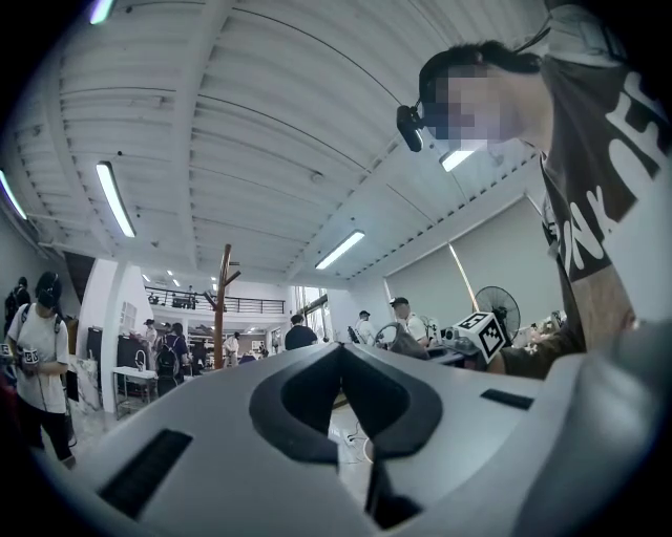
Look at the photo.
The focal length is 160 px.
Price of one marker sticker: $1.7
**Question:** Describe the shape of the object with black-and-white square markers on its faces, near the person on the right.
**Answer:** A cube

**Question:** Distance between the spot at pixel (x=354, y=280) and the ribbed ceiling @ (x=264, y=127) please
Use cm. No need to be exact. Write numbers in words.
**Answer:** three hundred ninety-nine centimetres

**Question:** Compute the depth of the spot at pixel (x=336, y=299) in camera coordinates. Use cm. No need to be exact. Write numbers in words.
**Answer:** five hundred four centimetres

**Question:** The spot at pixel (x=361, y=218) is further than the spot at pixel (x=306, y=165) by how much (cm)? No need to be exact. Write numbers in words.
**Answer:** ninety-two centimetres

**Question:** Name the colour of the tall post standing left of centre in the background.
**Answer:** Brown

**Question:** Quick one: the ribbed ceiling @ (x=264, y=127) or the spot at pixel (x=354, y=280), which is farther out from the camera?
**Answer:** the spot at pixel (x=354, y=280)

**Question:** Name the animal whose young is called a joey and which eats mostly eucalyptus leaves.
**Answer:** Koala

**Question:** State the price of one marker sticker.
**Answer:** $1.7

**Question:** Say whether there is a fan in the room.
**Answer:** Yes

